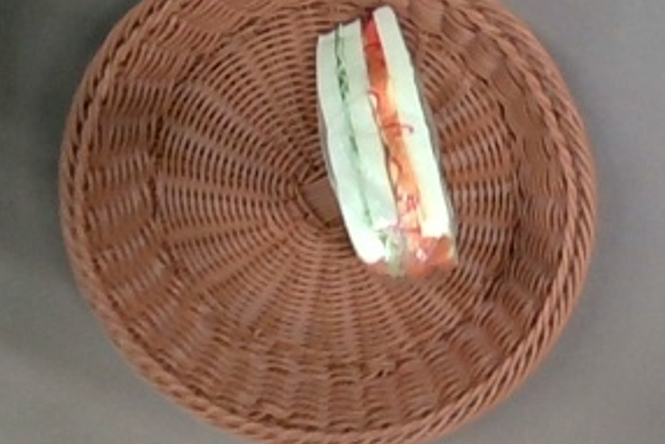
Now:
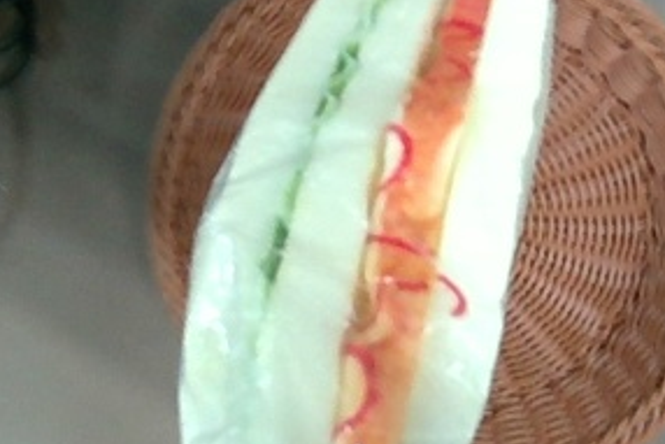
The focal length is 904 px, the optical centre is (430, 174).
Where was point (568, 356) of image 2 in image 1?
[457, 309]
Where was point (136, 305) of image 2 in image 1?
[59, 305]
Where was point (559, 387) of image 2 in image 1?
[451, 337]
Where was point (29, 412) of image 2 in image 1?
out of view
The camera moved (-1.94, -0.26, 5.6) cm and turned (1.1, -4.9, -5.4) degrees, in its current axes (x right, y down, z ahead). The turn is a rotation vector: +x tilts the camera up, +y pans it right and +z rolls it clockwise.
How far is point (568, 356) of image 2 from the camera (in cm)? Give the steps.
In image 1: (457, 309)
Lens distortion: small
With the camera's turn undone = (457, 309) rotated by (-1.1, 4.9, 5.4) degrees = (521, 333)
Parallax in x = 521 − 568 = -47 px
Pixels from centre = 521 − 430 = 91 px
Depth = (focal length × move right − pixels from centre × move ahead) / parallax = (904 × (-1.94) − 91 × 5.6) / (-47) = (-1753.76 − 509.6) / (-47) = -2263.36 / (-47) = 48.2 cm
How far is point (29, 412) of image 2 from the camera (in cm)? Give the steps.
In image 1: out of view, so can't triangulate
Depth ≈ 56.0 cm
